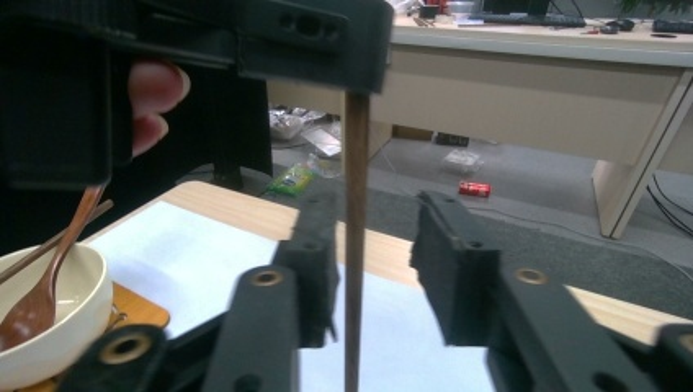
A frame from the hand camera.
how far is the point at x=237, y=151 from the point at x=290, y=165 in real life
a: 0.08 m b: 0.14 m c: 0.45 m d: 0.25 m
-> c
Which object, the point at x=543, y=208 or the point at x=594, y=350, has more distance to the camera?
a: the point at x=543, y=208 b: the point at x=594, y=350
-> a
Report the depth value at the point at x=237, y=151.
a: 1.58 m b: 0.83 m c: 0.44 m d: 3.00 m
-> a
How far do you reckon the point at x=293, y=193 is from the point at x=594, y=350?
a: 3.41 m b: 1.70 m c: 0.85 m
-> b
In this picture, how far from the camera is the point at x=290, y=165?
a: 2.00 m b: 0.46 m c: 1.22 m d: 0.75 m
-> a
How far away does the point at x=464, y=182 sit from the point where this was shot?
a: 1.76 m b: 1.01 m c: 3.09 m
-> a
